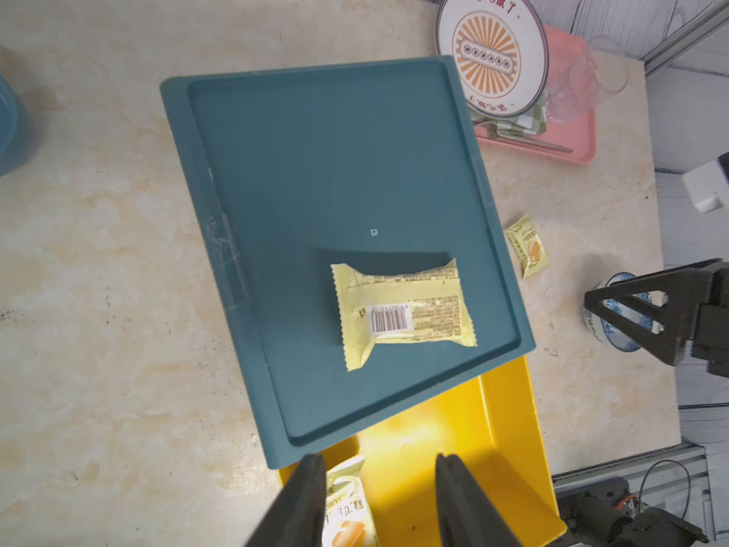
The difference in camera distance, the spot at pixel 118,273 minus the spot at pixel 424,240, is 14.3 cm.
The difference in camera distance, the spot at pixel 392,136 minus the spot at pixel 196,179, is 3.6 cm.
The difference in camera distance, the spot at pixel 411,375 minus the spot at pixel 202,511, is -14.5 cm.
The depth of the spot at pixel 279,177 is 18.0 cm.
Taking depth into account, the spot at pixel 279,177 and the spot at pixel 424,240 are 9.6 cm apart.
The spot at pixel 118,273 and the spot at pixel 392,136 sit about 33.1 cm from each other.
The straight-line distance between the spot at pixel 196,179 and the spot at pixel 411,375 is 16.1 cm.
